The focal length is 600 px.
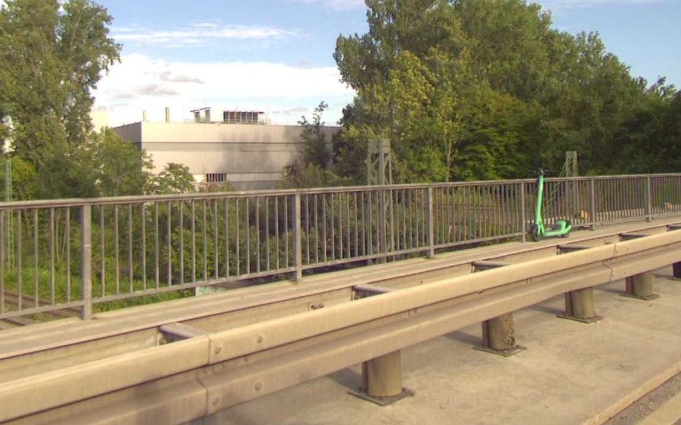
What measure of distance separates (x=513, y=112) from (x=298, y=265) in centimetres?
2638

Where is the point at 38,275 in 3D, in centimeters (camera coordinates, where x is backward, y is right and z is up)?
(-5116, -2688, -555)

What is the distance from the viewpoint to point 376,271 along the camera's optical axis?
37971mm

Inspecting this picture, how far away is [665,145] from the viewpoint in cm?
4686

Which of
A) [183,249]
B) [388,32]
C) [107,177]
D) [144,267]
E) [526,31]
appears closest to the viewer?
[183,249]

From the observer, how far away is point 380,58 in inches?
3000

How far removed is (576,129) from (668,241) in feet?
160

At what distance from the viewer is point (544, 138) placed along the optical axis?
55.0m

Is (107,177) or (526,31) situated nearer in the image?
(107,177)

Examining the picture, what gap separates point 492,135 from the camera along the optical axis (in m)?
53.9

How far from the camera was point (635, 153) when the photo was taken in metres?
48.0

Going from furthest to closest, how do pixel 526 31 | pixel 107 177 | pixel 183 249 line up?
pixel 526 31
pixel 107 177
pixel 183 249

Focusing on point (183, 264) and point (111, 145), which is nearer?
point (183, 264)

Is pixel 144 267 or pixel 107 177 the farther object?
pixel 144 267

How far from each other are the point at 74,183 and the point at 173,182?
1939cm

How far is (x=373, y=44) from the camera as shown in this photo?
75.4 metres

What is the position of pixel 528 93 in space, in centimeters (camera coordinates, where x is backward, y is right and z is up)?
(-6527, 1939, 1206)

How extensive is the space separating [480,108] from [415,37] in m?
22.0

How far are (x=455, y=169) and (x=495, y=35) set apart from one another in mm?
27658

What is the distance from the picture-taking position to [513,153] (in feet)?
178

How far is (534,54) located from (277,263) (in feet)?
155

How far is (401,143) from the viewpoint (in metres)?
49.9

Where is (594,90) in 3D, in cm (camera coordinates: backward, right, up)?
(-5433, 2157, 1020)
